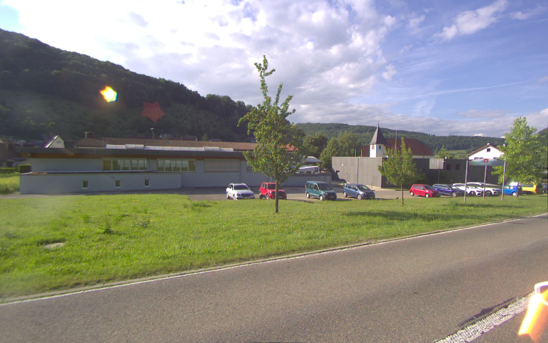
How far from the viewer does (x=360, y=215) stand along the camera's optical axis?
11693 mm

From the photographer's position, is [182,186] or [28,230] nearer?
[28,230]

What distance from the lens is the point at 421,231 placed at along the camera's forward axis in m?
7.61

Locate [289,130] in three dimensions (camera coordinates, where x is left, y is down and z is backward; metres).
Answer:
(-0.63, -1.97, -13.25)

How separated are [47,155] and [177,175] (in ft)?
46.2

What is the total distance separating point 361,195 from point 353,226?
70.2ft

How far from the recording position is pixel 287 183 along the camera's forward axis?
4321cm

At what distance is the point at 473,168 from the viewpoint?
185 feet

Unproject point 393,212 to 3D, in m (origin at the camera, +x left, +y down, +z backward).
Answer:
(-5.22, 1.66, -12.50)

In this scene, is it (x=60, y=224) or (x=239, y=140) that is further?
(x=239, y=140)

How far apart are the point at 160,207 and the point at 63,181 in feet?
71.7

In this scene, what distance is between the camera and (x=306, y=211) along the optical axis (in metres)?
12.9

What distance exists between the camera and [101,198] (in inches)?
838

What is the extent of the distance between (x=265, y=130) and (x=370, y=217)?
18.2 feet

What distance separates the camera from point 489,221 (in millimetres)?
8863

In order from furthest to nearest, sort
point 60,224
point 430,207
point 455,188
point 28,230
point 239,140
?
point 239,140 → point 455,188 → point 430,207 → point 60,224 → point 28,230

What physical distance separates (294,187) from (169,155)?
17196 millimetres

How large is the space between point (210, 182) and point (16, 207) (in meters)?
25.0

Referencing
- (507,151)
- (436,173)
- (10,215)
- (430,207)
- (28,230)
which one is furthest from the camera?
(436,173)

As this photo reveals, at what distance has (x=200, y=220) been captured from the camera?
33.7ft

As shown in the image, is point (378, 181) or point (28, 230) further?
point (378, 181)

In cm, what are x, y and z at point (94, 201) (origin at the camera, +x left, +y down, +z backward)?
(1187, 178, -1840)

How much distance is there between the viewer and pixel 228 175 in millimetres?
40004
